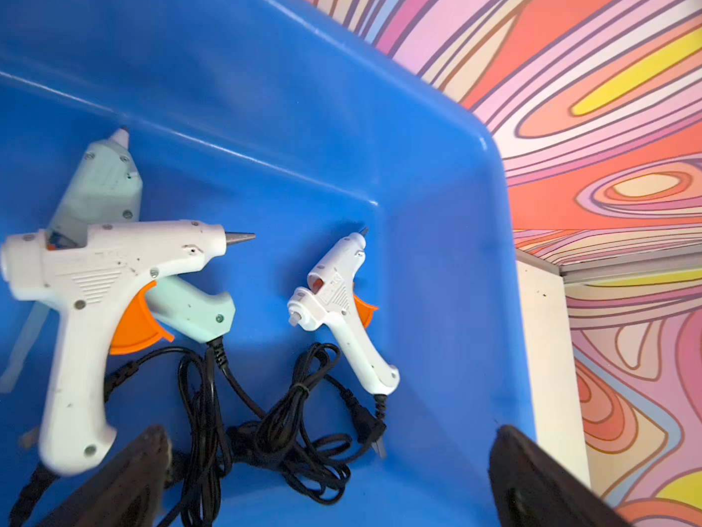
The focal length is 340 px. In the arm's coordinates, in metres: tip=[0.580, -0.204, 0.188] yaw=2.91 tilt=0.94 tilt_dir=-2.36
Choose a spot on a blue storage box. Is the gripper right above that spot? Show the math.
Blue storage box: pixel (291, 140)
Going straight down, the gripper lands at: (186, 396)
Offset right in the picture ~ 0.055 m
Offset up in the picture ~ 0.181 m
Picture right, in the arm's axes = (cos(yaw), sin(yaw)) = (cos(2.91), sin(2.91)) = (-0.973, 0.230)
Picture up, in the arm's axes = (-sin(yaw), cos(yaw)) = (-0.230, -0.973)
Move = offset right * picture right + offset up * picture up = 0.055 * (-0.973, 0.230) + 0.181 * (-0.230, -0.973) = (-0.095, -0.163) m
Goal = tip + move = (0.580, -0.204) + (-0.095, -0.163) = (0.485, -0.367) m
Length of the move = sqrt((-0.095)**2 + (-0.163)**2) = 0.189 m
Lined up (within 0.02 m)? 0.189 >= 0.02, so no
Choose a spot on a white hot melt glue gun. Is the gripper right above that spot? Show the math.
White hot melt glue gun: pixel (88, 281)
Going straight down, the gripper lands at: (186, 396)
Offset right in the picture ~ -0.063 m
Offset up in the picture ~ 0.057 m
Picture right, in the arm's axes = (cos(yaw), sin(yaw)) = (cos(2.91), sin(2.91)) = (-0.973, 0.230)
Picture up, in the arm's axes = (-sin(yaw), cos(yaw)) = (-0.230, -0.973)
Move = offset right * picture right + offset up * picture up = -0.063 * (-0.973, 0.230) + 0.057 * (-0.230, -0.973) = (0.048, -0.070) m
Goal = tip + move = (0.580, -0.204) + (0.048, -0.070) = (0.628, -0.274) m
Length of the move = sqrt(0.048**2 + (-0.070)**2) = 0.085 m
Lined up (within 0.02 m)? 0.085 >= 0.02, so no
